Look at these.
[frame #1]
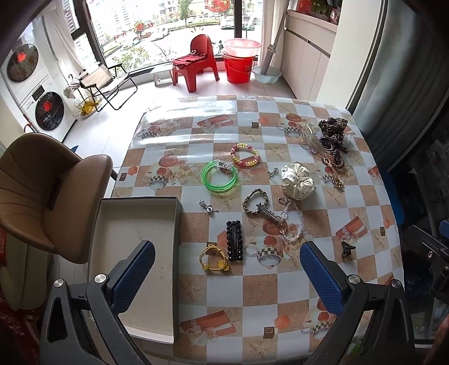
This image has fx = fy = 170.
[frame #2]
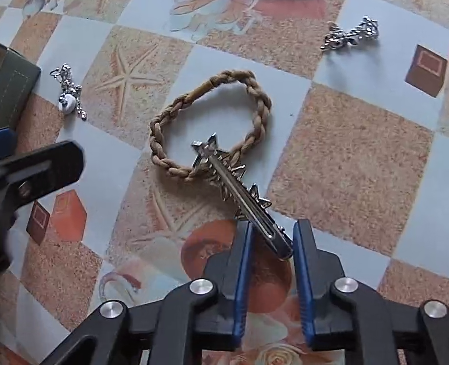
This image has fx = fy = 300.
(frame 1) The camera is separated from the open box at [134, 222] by 14 inches.
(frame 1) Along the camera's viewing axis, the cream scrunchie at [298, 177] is 14 inches out.
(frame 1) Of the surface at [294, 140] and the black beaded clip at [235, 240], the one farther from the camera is the surface at [294, 140].
